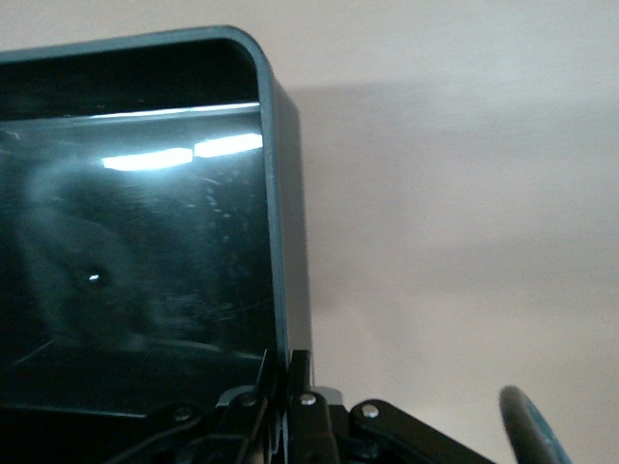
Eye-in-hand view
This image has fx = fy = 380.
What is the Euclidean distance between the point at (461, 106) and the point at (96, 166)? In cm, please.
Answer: 24
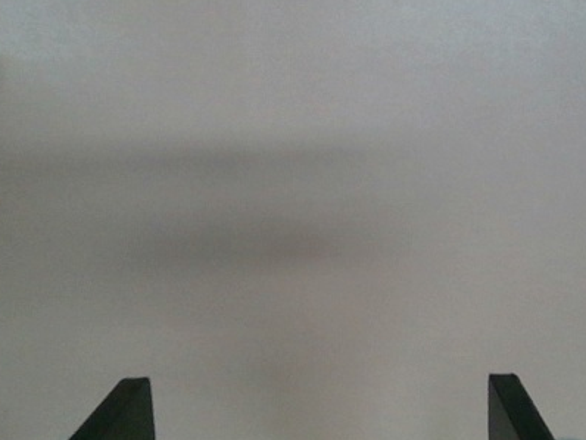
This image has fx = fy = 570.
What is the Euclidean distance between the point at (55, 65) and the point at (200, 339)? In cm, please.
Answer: 34
